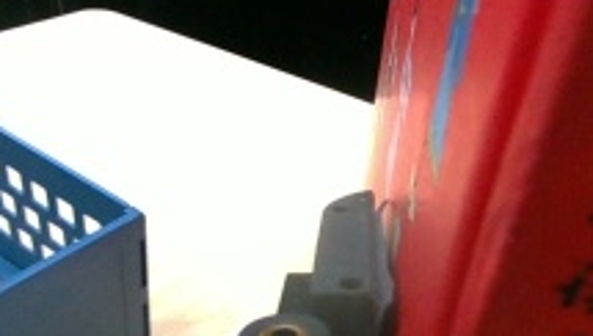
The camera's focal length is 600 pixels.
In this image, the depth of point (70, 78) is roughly 20.5in.
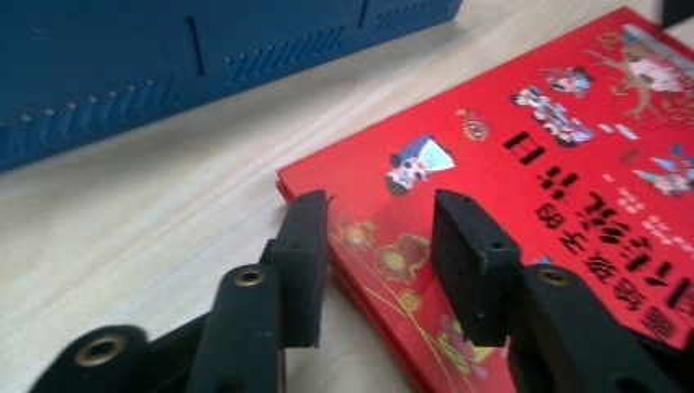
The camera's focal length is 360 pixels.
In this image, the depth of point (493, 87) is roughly 7.0in.
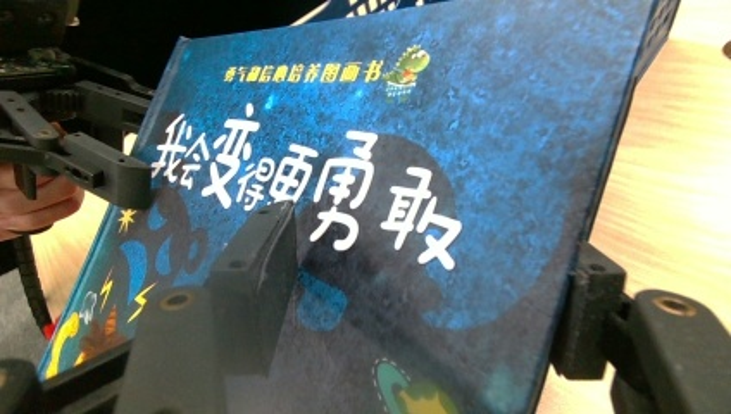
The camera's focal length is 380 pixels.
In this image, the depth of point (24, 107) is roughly 6.9in.
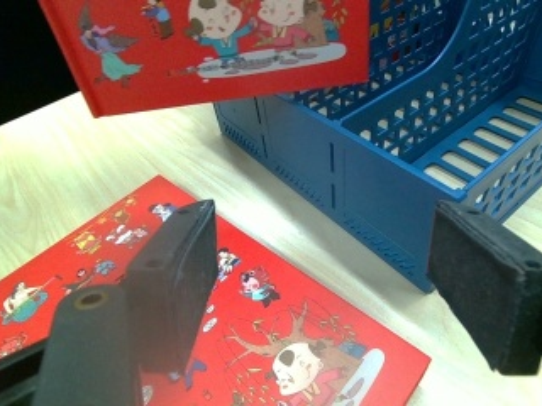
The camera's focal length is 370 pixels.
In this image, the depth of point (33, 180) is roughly 14.8in.
